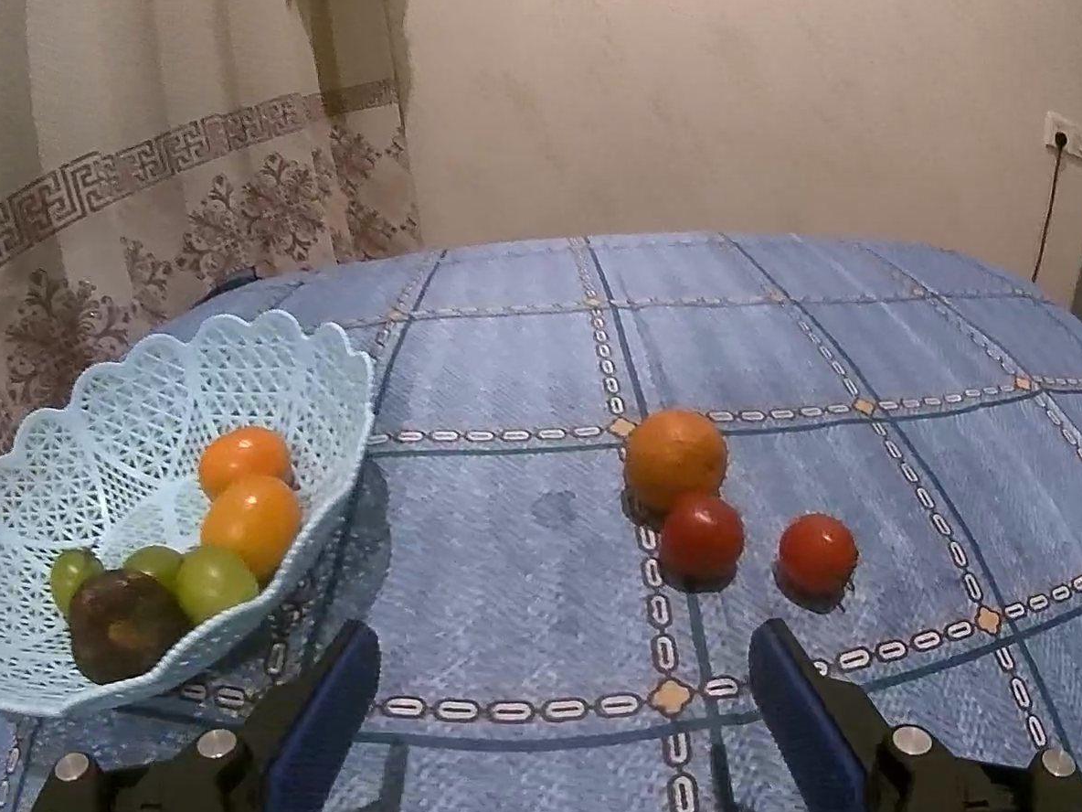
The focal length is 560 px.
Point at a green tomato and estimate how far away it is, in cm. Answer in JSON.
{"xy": [212, 581], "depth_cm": 15.1}
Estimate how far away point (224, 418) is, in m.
0.248
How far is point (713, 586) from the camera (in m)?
0.186
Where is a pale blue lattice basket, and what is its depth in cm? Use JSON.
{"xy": [100, 473], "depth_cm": 21.8}
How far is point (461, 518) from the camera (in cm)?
21.6
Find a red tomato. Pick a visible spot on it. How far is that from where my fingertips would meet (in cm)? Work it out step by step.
Where the fingertips would meet: pixel (558, 626), depth: about 13.1 cm
Red tomato: pixel (700, 530), depth: about 17.8 cm
Ahead = object depth - fingertip depth = 17.8 - 13.1 = 4.7 cm
Right of the fingertips: about 4.6 cm
Down from the fingertips: about -1.8 cm
Straight-line distance = sqrt(ahead^2 + right^2 + down^2) = sqrt(4.7^2 + 4.6^2 + (-1.8)^2) = 6.8 cm
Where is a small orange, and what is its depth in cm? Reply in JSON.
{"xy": [253, 448], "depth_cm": 20.2}
